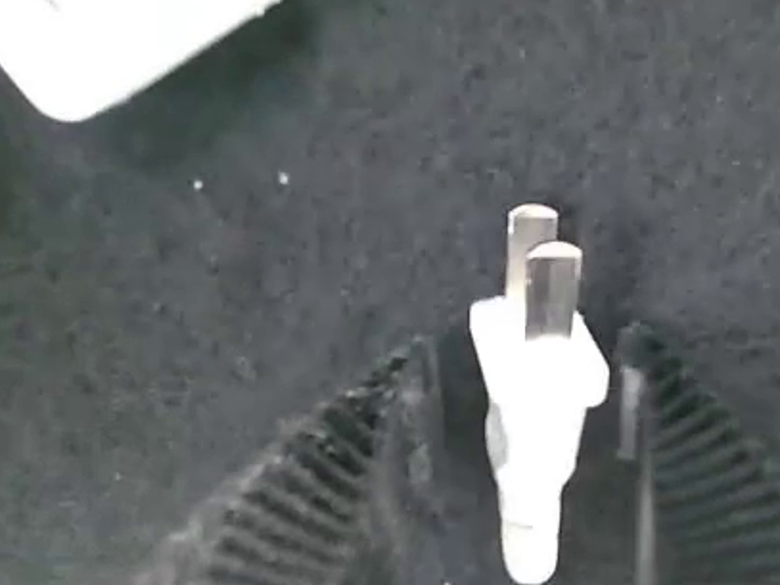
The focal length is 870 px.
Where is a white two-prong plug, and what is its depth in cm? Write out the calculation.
Pixel: (539, 359)
Edge pixels: (490, 401), (606, 384)
Size in the image = √((606 − 490)² + (401 − 384)²) = 117 px
Real size ≈ 1.5 cm
Depth = focal length × real size ÷ size in the image = 870 × 1.5 ÷ 117 = 11.2 cm
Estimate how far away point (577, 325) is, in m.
0.11
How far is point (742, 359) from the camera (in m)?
0.13
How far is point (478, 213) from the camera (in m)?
0.12
